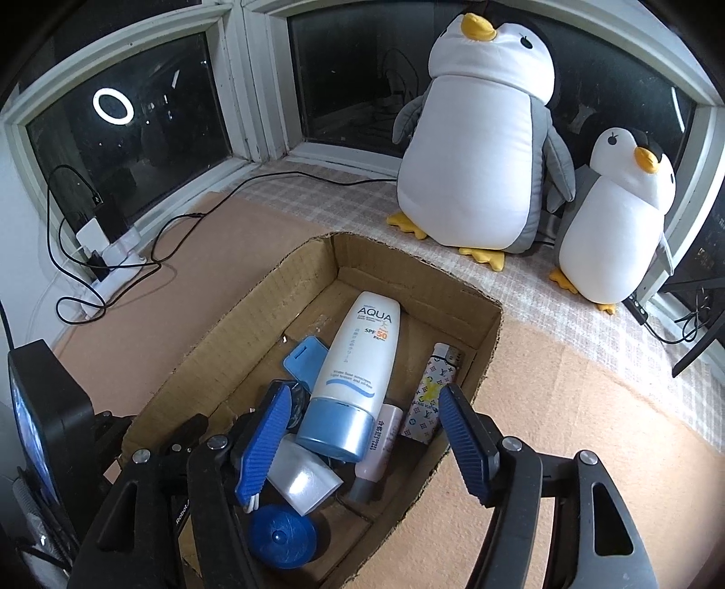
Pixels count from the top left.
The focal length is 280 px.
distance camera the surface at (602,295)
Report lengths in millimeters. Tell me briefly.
The estimated depth of the surface at (602,295) from the camera is 232 mm.
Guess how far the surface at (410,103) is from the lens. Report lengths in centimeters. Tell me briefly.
The range from the camera to the surface at (410,103) is 25.7 cm.
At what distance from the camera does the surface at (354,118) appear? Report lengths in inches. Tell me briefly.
Looking through the camera, the surface at (354,118) is about 16.0 in away.
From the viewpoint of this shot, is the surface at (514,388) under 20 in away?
yes
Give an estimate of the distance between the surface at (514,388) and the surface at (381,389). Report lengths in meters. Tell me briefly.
Measured in 3D, the distance from the surface at (514,388) to the surface at (381,389) is 0.122 m.
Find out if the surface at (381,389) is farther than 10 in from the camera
no
